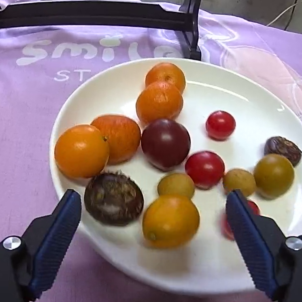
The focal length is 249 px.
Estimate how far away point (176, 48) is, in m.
0.365
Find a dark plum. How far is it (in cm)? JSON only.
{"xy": [165, 144], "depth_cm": 19.2}
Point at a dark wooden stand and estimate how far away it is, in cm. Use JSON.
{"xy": [84, 14], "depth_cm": 34.0}
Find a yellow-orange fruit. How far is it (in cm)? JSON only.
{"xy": [171, 221], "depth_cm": 14.5}
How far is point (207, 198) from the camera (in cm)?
19.9
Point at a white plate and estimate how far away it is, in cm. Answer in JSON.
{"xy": [237, 265], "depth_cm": 15.7}
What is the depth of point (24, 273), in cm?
6.0
